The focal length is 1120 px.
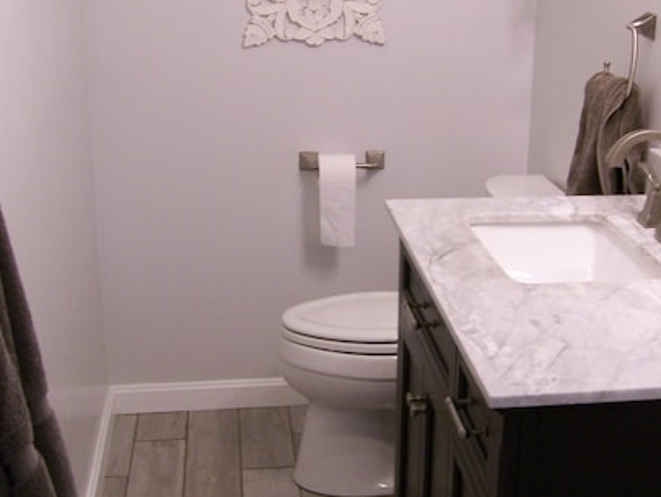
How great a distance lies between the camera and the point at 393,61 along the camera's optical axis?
9.83 ft

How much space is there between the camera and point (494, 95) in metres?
3.06

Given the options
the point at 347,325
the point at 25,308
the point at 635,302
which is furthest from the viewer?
the point at 347,325

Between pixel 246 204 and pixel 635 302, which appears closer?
pixel 635 302

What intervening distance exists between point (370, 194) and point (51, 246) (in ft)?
3.54

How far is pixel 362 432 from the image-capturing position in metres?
2.75

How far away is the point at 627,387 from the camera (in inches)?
52.3

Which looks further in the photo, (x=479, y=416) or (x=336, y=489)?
(x=336, y=489)

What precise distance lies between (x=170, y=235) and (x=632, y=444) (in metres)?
1.93

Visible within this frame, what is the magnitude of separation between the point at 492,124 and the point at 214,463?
3.88 ft

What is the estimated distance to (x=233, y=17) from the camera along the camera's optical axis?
9.56ft

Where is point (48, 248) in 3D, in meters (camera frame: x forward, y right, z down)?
(2.24, -0.56, 0.00)

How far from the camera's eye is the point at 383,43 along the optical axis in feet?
9.76

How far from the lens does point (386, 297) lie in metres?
2.85

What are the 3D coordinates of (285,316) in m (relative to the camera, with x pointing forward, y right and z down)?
(2.76, -0.11, 0.17)

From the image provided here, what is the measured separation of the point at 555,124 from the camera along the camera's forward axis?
285 cm

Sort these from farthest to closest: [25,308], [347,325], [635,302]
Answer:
[347,325]
[635,302]
[25,308]

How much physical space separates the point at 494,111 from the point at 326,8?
1.77 feet

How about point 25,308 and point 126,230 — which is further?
point 126,230

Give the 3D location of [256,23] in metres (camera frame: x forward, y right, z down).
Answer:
(2.92, -0.19, -0.58)

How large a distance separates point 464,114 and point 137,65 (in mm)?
884

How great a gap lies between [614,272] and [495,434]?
65 cm

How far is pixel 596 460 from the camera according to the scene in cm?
136
